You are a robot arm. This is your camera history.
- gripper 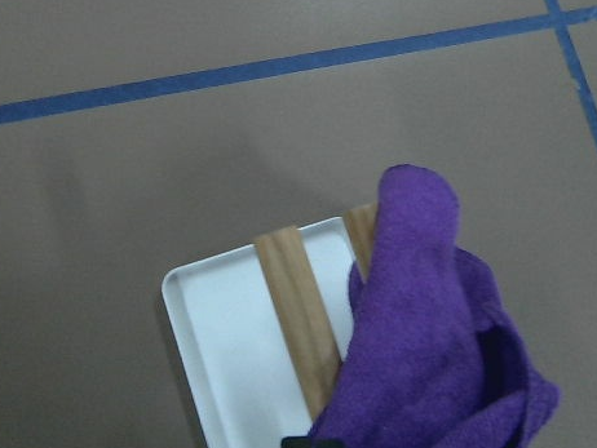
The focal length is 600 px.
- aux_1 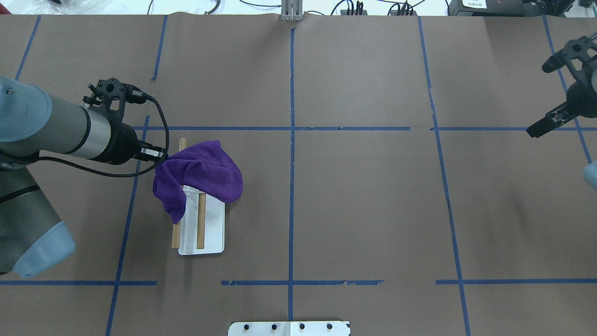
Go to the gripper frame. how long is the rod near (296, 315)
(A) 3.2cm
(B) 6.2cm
(B)
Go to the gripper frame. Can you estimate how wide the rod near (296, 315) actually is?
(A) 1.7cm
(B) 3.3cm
(A)
